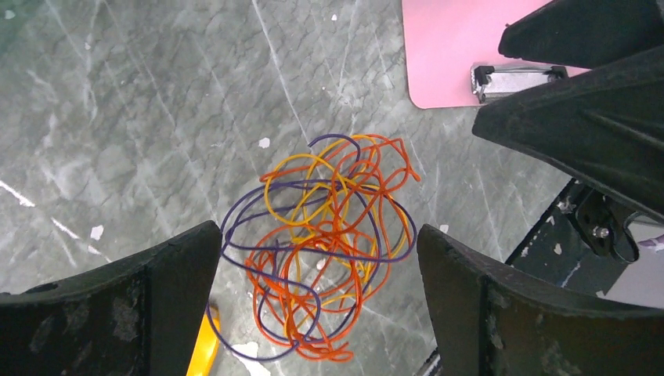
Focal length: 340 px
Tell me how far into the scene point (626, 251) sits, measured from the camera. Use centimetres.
About 34.6 centimetres.
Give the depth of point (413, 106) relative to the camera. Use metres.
Roughly 0.256 metres from the viewpoint.
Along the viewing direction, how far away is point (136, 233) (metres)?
Close to 0.204 metres.
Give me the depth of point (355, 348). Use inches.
10.4 inches, roughly.
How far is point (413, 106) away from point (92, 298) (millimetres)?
Somewhere around 234 millimetres.
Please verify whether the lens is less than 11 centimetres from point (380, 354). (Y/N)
N
